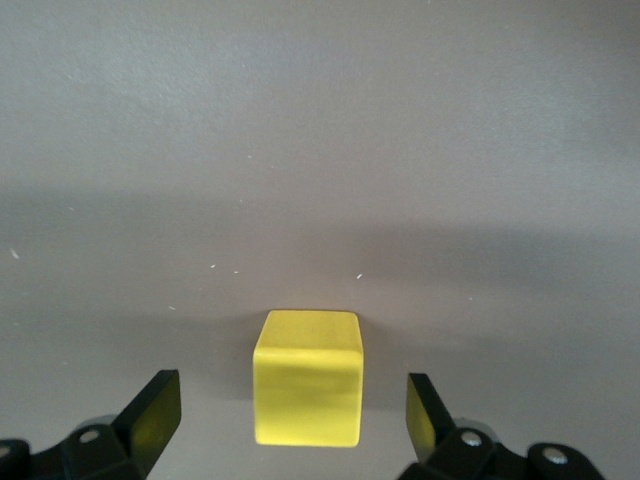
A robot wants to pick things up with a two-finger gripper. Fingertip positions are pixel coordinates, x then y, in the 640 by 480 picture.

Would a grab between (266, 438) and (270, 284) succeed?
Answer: Yes

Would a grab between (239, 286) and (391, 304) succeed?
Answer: No

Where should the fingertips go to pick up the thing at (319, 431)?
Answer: [[241, 365], [378, 367]]

